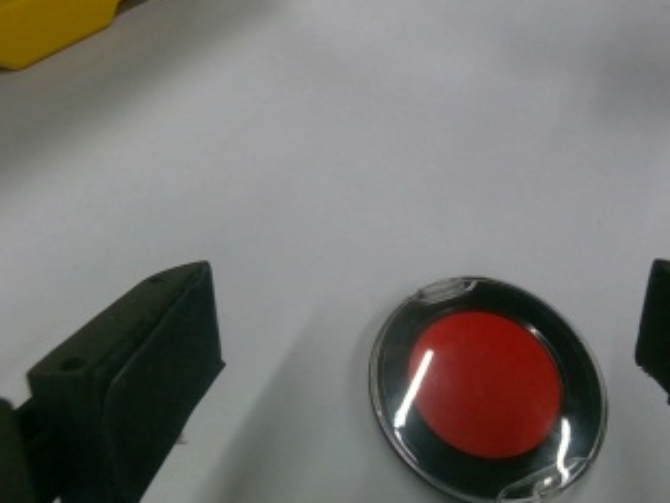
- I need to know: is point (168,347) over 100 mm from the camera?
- no
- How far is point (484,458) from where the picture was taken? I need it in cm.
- ~11.1 cm
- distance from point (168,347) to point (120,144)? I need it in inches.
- ~5.3 in
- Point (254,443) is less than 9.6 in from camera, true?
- yes
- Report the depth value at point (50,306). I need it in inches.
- ~5.7 in
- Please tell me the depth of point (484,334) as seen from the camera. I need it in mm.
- ~130 mm
